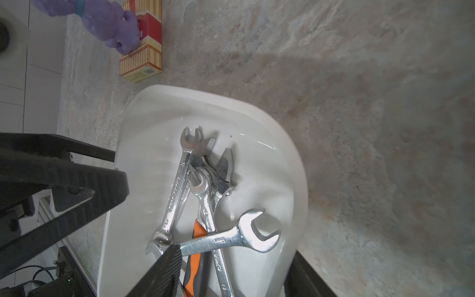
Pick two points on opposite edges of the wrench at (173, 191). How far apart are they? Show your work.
Real size ≈ 13.0 cm
Endpoints: (153, 239), (200, 132)
Size in pixels = √((200 - 153)² + (239 - 132)²) = 117 px
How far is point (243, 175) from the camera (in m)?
0.157
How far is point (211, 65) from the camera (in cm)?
18.7
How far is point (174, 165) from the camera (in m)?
0.200
